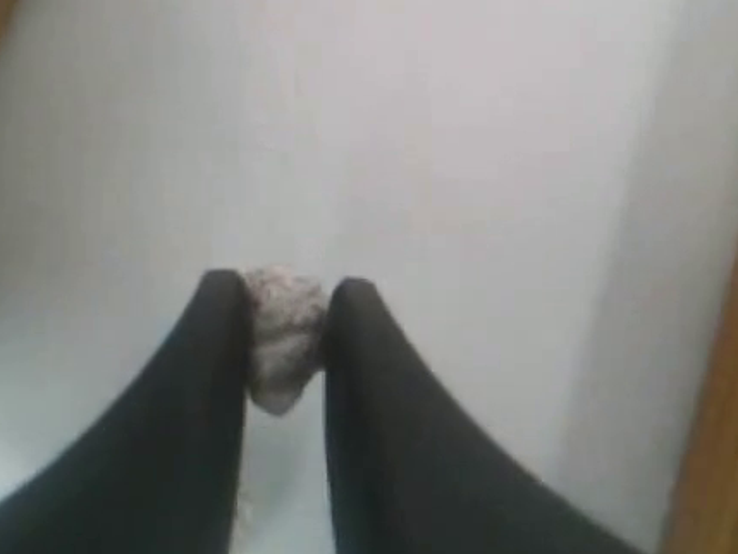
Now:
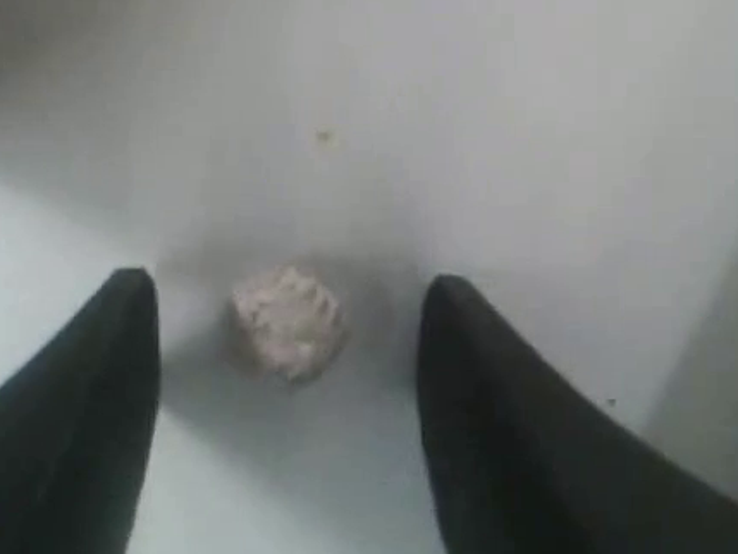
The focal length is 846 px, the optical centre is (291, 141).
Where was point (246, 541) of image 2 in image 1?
out of view
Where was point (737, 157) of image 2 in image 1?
[557, 325]
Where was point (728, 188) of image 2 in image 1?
[556, 353]
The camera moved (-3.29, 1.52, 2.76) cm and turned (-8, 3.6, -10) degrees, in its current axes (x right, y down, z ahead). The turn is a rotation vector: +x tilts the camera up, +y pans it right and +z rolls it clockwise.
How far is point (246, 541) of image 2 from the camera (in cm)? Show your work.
In image 1: out of view, so can't triangulate
Depth by eye ≈ 12.4 cm
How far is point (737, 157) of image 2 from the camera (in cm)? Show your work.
In image 1: (557, 325)
Lens distortion: small
Without the rotation = (557, 325) rotated by (8, -3.6, 10) degrees = (470, 240)
Parallax in x = 470 − 737 = -267 px
Pixels from centre = 470 − 291 = 179 px
Depth = (focal length × move right − pixels from centre × move ahead) ÷ parallax = (846 × (-3.29) − 179 × 2.76) ÷ (-267) = (-2783.34 − 494.04) ÷ (-267) = -3277.38 ÷ (-267) = 12.3 cm
